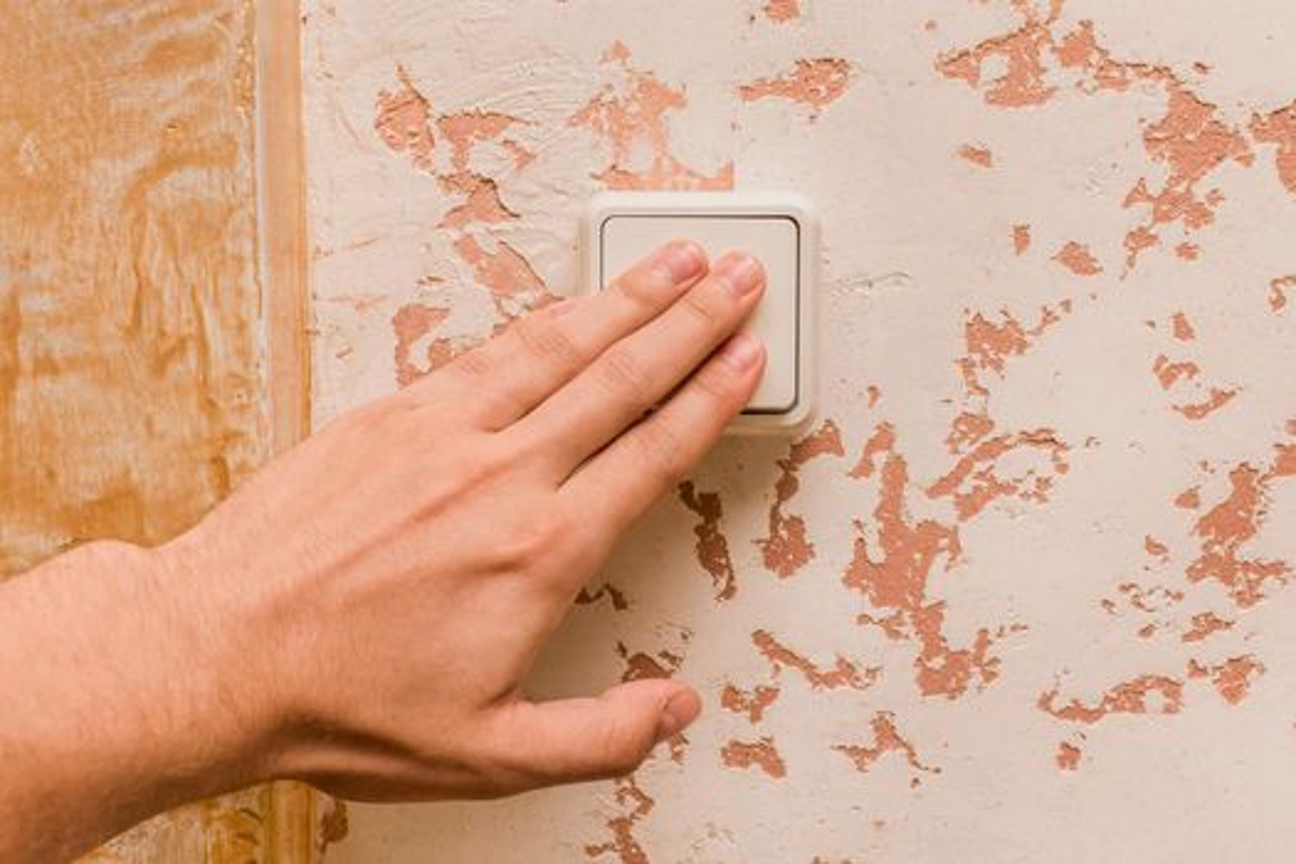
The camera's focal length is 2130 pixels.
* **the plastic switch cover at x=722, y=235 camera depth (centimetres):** 60.8
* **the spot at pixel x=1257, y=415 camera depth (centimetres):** 61.5
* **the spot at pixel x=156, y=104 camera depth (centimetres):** 61.1
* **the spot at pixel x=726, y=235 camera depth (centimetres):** 60.8
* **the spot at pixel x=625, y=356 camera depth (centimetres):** 58.0
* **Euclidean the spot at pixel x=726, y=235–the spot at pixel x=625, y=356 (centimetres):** 5.3
